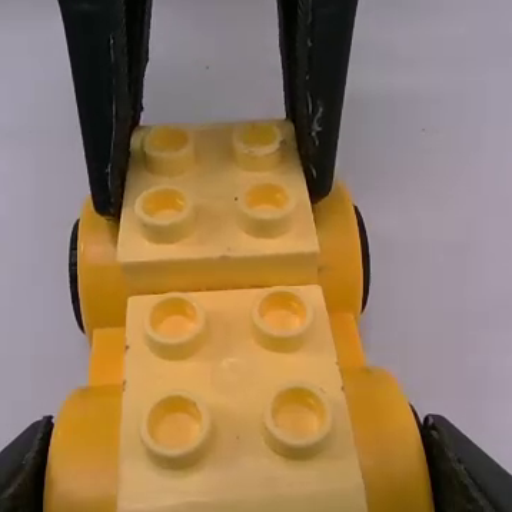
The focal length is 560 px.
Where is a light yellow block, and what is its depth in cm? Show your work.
Location: (242, 486)
Opposite edges: (120, 434), (351, 434)
Size in pixels = 351 - 120 = 231 px
Actual size: about 3.3 cm
Distance = focal length * actual size / size in pixels = 560 * 3.3 / 231 = 8.0 cm
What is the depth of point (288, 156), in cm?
10.8
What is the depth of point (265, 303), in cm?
9.2
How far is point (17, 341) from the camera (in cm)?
12.9
